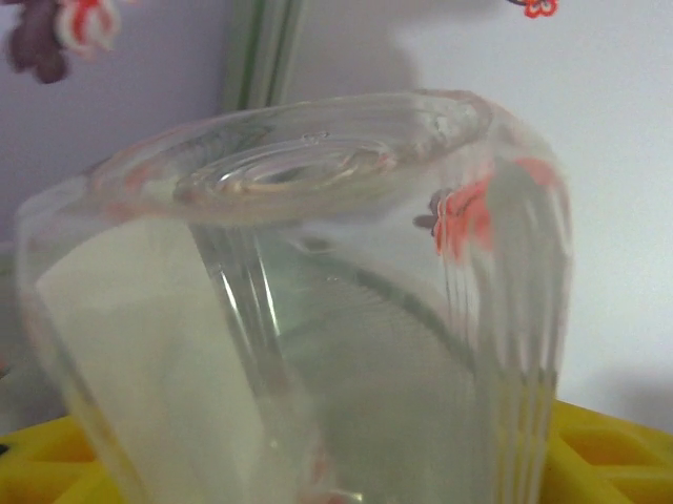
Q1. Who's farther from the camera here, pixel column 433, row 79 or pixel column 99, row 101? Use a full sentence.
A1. Between pixel column 433, row 79 and pixel column 99, row 101, the more distant from the lens is pixel column 433, row 79.

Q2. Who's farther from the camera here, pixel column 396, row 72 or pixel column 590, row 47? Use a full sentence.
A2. Between pixel column 396, row 72 and pixel column 590, row 47, the more distant from the lens is pixel column 396, row 72.

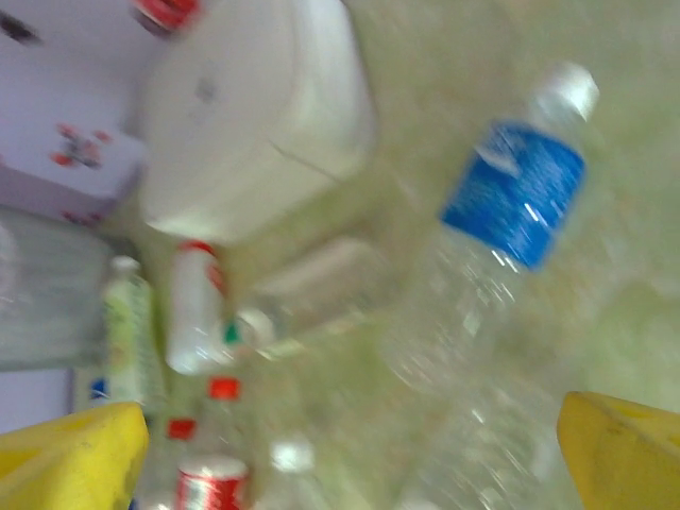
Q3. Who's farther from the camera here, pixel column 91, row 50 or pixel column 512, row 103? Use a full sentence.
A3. Between pixel column 91, row 50 and pixel column 512, row 103, the more distant from the lens is pixel column 91, row 50.

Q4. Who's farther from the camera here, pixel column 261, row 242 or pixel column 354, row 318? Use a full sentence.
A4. Between pixel column 261, row 242 and pixel column 354, row 318, the more distant from the lens is pixel column 261, row 242.

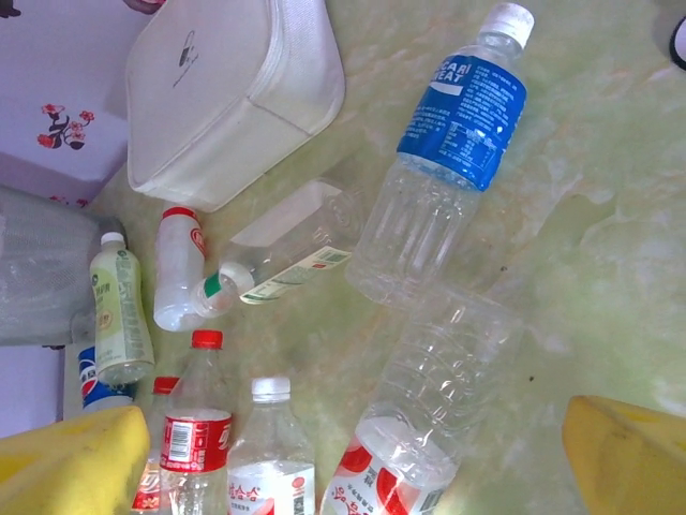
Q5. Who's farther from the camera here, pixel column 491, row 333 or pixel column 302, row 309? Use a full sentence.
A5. Between pixel column 491, row 333 and pixel column 302, row 309, the more distant from the lens is pixel column 302, row 309.

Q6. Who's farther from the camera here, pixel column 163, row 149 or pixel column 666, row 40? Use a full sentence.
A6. Between pixel column 163, row 149 and pixel column 666, row 40, the more distant from the lens is pixel column 163, row 149.

